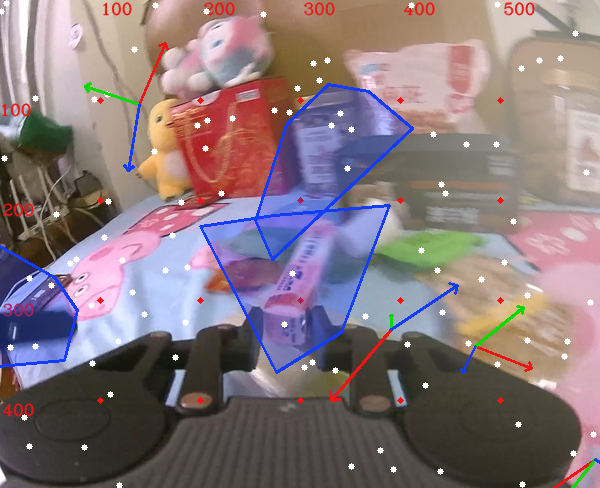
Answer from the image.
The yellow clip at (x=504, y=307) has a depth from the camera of one hundred thirty-nine millimetres.
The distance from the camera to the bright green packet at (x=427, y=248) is two hundred fifteen millimetres.
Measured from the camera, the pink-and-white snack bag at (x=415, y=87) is three hundred seventy-three millimetres away.
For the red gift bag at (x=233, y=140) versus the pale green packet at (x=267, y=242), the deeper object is the red gift bag.
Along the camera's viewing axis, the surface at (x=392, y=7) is three hundred sixty-seven millimetres out.
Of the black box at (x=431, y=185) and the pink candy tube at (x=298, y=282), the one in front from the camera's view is the pink candy tube.
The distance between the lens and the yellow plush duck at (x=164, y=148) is five hundred fifty-six millimetres.
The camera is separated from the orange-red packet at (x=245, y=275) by two hundred sixty millimetres.
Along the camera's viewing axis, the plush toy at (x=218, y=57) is four hundred twenty millimetres out.
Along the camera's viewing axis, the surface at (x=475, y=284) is one hundred sixty-three millimetres out.
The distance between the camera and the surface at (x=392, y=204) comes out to two hundred ninety-three millimetres.
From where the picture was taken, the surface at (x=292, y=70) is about four hundred ninety-nine millimetres away.
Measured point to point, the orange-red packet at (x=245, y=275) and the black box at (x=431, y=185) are one hundred ninety-three millimetres apart.
